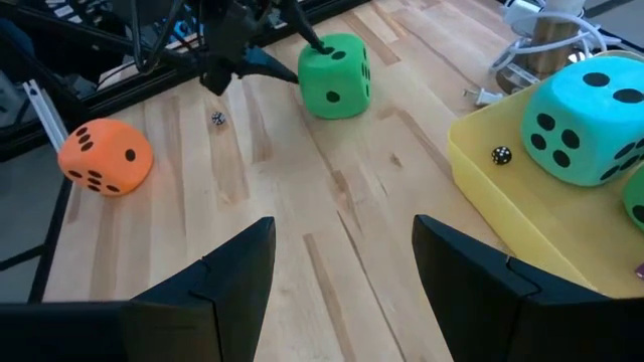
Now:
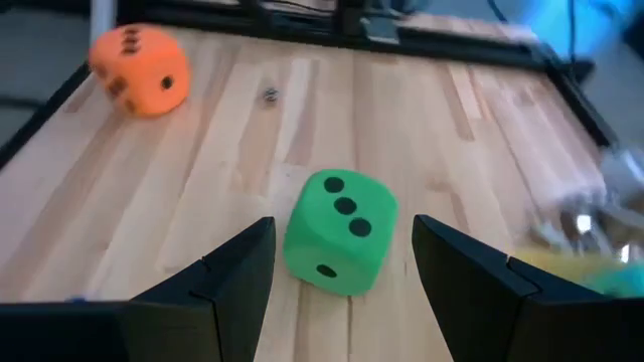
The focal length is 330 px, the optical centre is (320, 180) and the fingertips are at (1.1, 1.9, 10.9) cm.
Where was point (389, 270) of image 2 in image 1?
[373, 200]
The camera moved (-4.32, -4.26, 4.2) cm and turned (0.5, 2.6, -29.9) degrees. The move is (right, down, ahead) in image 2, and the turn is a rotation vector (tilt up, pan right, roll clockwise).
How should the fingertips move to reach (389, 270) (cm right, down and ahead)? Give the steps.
Match in image 1: (373, 200)
Lens distortion: small
Corrected for the turn = (373, 200) rotated by (-0.5, -2.6, 29.9) degrees = (341, 223)
Disparity in x = 341 - 389 = -48 px
Pixels from centre = 341 - 320 = 21 px
Depth = (focal length * move right - pixels from centre * move ahead) / disparity = (330 * (-4.32) - 21 * 4.2) / (-48) = (-1425.6 - 88.2) / (-48) = -1513.8 / (-48) = 31.5 cm
Right of the camera = (x - centre x) * depth / focal length = (389 - 320) * 31.5 / 330 = 6.6 cm
Down from the camera = (y - centre y) * depth / focal length = (270 - 180) * 31.5 / 330 = 8.6 cm
Offset = (right, down, depth) - fingertips = (6.6, 8.6, 31.5) - (1.1, 1.9, 10.9) = (5.5, 6.7, 20.6) cm
If I closed now, would that point be between the fingertips? no
